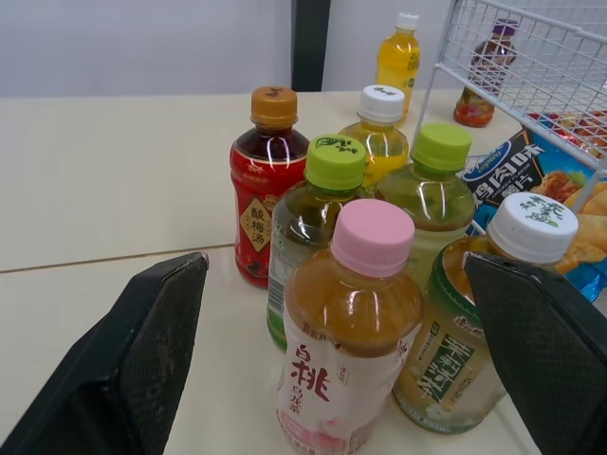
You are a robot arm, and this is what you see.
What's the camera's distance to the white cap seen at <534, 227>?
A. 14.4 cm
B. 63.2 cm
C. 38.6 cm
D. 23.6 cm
A. 14.4 cm
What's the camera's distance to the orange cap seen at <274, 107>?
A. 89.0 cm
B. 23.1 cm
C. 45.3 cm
B. 23.1 cm
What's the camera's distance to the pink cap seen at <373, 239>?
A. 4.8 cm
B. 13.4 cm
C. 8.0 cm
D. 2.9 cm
B. 13.4 cm
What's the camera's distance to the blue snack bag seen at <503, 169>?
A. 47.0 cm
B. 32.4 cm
B. 32.4 cm
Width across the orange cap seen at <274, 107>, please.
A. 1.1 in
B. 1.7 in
A. 1.1 in
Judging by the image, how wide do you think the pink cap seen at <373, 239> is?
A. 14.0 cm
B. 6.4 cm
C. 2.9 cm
C. 2.9 cm
